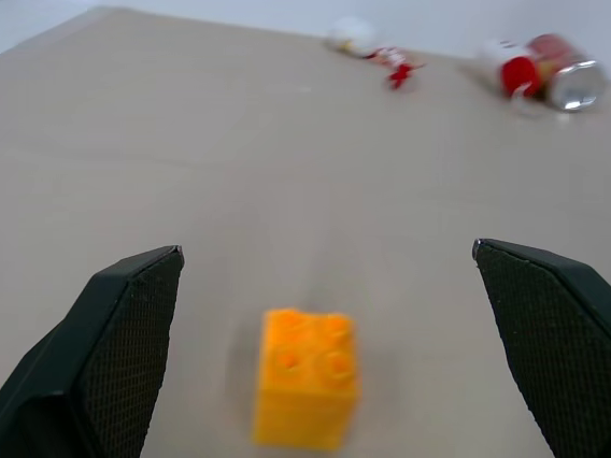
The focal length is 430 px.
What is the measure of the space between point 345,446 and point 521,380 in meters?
0.100

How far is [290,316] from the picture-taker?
160 mm

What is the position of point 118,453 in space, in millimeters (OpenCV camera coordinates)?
(-29, 35, 64)

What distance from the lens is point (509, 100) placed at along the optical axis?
559 millimetres

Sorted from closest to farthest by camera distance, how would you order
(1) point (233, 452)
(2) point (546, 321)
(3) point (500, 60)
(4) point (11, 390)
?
(4) point (11, 390), (2) point (546, 321), (1) point (233, 452), (3) point (500, 60)

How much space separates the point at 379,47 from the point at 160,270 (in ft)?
1.979

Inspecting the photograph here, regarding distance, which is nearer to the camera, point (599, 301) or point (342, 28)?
point (599, 301)

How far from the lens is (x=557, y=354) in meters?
0.073

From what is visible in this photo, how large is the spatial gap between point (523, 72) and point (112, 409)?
1.942 feet

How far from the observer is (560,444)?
71mm

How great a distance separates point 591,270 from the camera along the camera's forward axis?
7.5 cm

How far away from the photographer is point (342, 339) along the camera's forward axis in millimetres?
156

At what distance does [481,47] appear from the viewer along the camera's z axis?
0.597 m

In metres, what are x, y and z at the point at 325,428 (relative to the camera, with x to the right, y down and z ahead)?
(0.007, 0.072, 0.152)

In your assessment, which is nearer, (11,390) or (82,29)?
(11,390)

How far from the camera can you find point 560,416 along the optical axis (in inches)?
2.81

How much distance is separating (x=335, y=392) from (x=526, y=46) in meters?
0.592

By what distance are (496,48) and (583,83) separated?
112mm

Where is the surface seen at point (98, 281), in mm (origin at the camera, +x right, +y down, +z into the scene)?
(-37, 9, 73)

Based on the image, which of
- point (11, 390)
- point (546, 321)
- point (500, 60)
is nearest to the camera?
point (11, 390)

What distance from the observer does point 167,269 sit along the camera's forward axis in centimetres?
9.1

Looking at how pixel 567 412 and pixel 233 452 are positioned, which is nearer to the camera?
pixel 567 412
